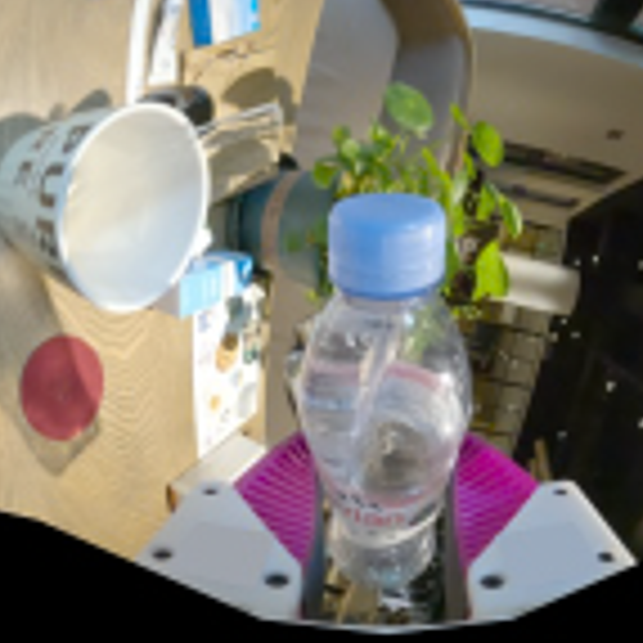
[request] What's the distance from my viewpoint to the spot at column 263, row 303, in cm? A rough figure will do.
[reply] 54 cm
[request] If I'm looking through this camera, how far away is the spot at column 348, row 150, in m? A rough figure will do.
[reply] 0.33 m
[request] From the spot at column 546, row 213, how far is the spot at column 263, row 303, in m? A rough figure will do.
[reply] 6.04 m
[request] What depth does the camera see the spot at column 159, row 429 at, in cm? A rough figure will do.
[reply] 39 cm
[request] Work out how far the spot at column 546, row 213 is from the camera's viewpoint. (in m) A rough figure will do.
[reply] 5.18 m
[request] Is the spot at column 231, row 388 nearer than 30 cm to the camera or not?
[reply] no
